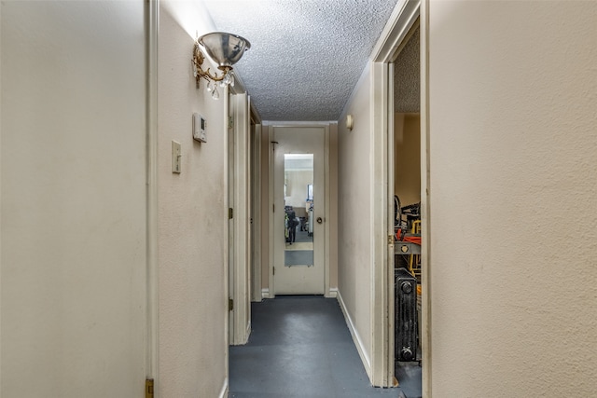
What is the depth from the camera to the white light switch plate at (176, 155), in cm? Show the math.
Opposite edges: (176, 141), (176, 174)
Actual size parallel to the image plane ≈ 12.5 cm
Size in the image = 174 - 141 = 33 px
Focal length ≈ 320 px
Distance from the camera = focal length * actual size / size in the image = 320 * 12.5 / 33 = 121.2 cm
